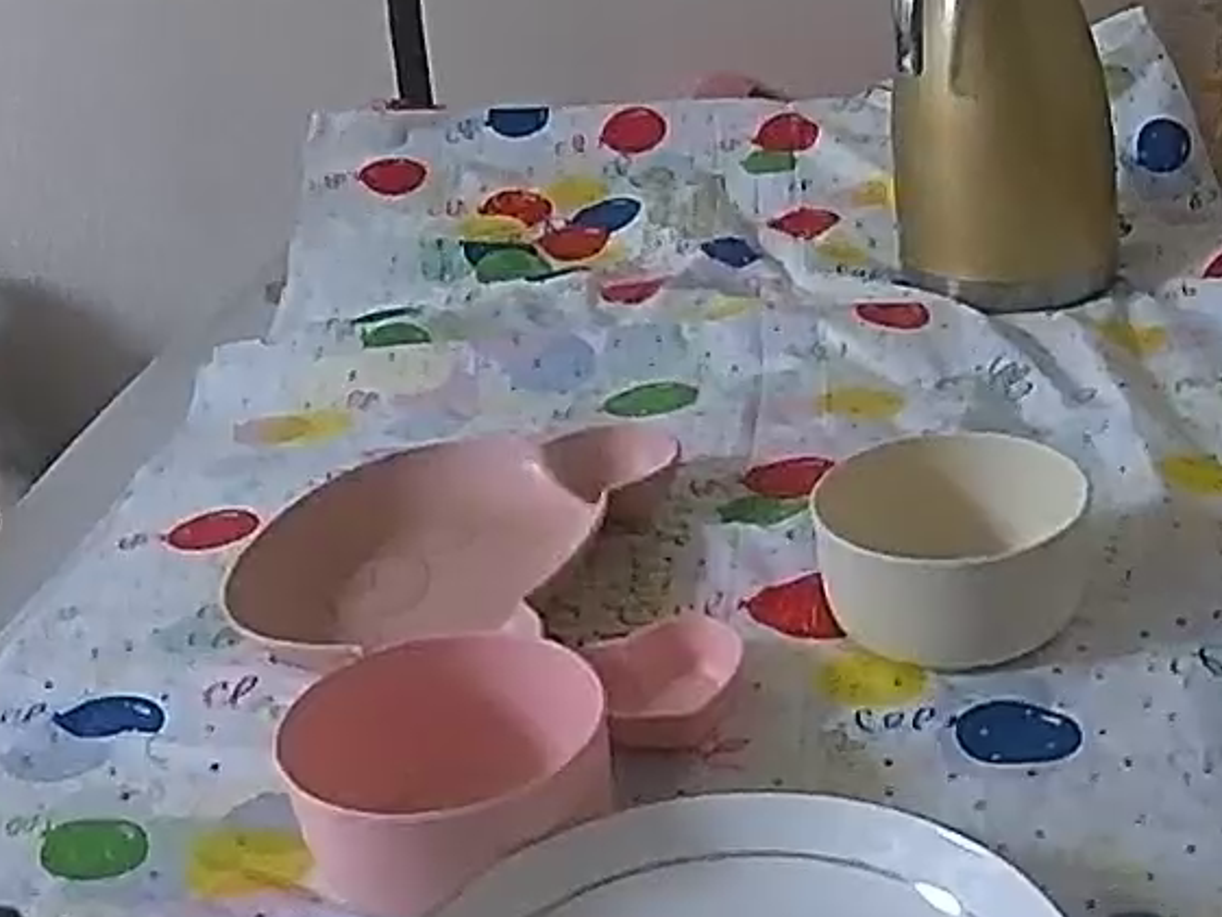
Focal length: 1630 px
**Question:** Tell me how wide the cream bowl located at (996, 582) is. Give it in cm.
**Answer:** Approximately 10.4 centimeters.

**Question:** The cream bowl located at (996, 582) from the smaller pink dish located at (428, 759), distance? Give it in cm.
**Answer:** Roughly 21.5 centimeters in a straight line.

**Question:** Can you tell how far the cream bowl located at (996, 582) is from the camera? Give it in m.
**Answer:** Depth: 0.579 meters.

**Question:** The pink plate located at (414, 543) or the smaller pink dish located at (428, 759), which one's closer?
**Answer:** The smaller pink dish is in front.

